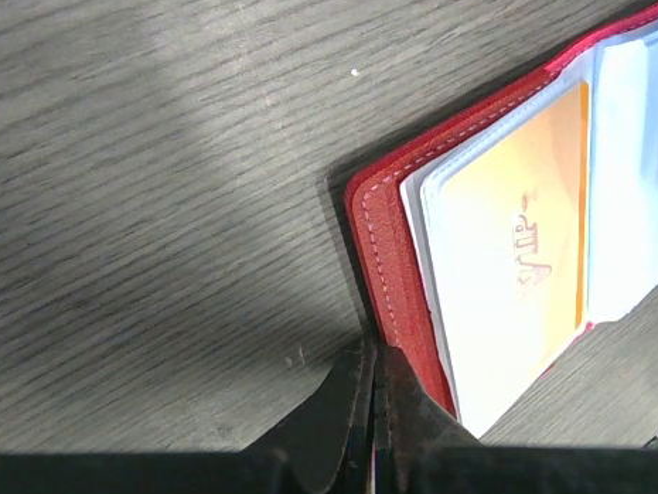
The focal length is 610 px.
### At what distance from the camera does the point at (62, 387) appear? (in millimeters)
Its depth is about 111 mm.

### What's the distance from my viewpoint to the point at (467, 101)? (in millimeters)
Looks like 135 mm.

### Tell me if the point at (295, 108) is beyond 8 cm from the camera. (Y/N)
Y.

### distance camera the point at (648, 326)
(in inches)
The depth is 9.6 in.

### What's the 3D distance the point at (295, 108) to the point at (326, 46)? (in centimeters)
Roughly 1.2 cm in a straight line.

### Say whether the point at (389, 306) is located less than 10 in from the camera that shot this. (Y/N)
Y.

